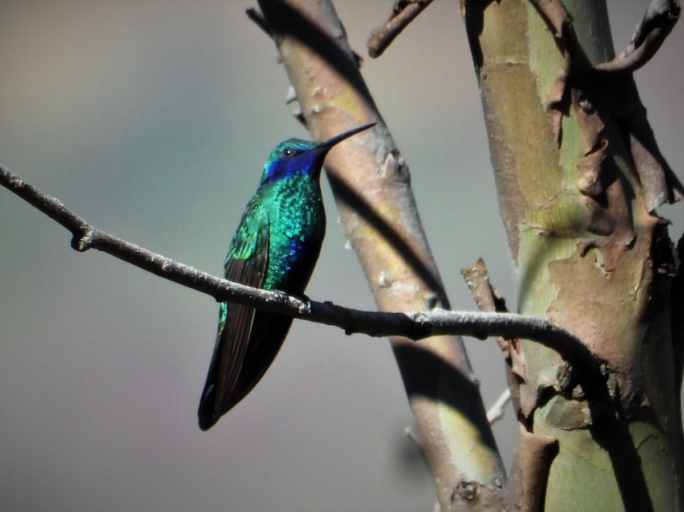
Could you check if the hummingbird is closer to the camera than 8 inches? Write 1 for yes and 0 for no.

0

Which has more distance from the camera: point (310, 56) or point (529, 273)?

Point (310, 56), it's more distant.

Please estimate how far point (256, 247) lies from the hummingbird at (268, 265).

About 0.3 inches, straight-line.

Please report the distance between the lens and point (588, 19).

Estimated at 11.5 inches.

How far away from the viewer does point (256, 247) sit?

Its depth is about 14.7 inches.

